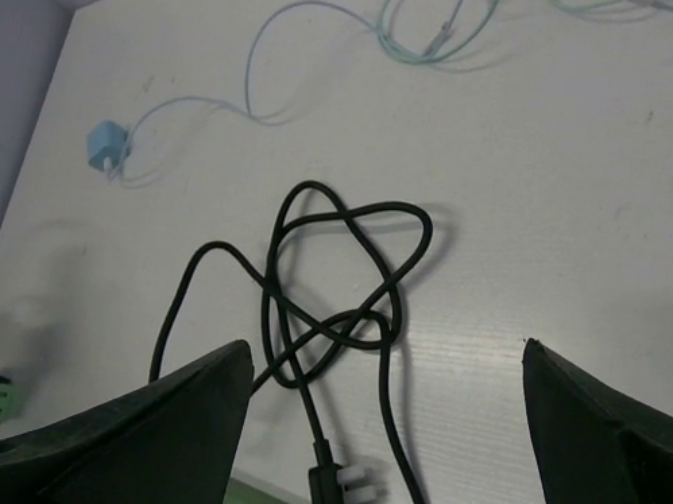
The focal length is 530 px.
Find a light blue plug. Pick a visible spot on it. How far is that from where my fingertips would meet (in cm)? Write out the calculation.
Where the fingertips would meet: pixel (384, 354), depth ≈ 14.9 cm
Light blue plug: pixel (105, 142), depth ≈ 60.0 cm
Forward = object depth − fingertip depth = 60.0 − 14.9 = 45.1 cm
Right of the fingertips ≈ -33.4 cm
Down from the fingertips ≈ -18.5 cm
Distance = √(forward² + right² + down²) = √(45.1² + (-33.4)² + (-18.5)²) = 59.1 cm
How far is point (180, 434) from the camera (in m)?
0.103
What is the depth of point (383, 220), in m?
0.418
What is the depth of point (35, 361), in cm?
59.6
